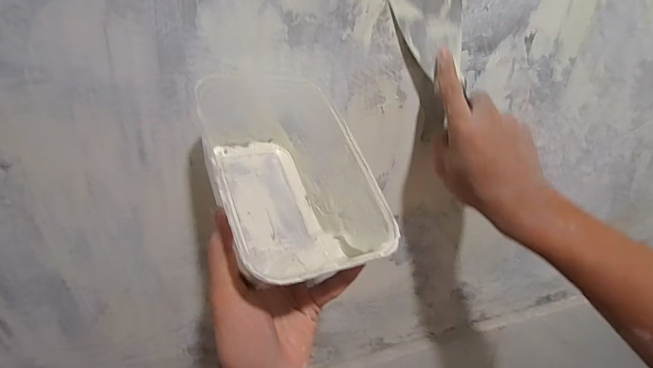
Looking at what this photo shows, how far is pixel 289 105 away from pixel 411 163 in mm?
170

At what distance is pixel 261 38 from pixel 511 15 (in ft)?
0.86

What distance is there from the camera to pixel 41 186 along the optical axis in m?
0.35

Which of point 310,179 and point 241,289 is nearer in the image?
point 241,289

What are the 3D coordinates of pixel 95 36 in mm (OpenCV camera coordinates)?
(-187, -119, 305)

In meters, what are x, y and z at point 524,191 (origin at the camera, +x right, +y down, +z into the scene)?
(0.174, 0.006, 0.334)

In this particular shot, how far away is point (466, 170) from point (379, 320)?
1.046 feet

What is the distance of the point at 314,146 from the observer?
1.129 ft

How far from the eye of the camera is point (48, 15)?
290mm

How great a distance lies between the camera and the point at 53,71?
0.31 m

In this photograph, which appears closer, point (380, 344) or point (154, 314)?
point (154, 314)

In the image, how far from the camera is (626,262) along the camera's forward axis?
30.4 centimetres

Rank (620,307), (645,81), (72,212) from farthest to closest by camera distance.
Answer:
1. (645,81)
2. (72,212)
3. (620,307)

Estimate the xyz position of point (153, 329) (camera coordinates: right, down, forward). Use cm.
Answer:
(-20.9, 17.5, 45.4)

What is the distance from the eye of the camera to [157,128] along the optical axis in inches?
13.90

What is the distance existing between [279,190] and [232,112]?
0.09 metres

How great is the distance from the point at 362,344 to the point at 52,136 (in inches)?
19.32

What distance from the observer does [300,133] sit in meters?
0.36

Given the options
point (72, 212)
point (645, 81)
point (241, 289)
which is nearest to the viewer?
point (241, 289)

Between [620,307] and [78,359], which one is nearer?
[620,307]

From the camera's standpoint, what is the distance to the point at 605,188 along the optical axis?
0.57 m

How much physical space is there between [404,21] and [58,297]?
0.46m

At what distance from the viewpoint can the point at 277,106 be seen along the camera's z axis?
364mm
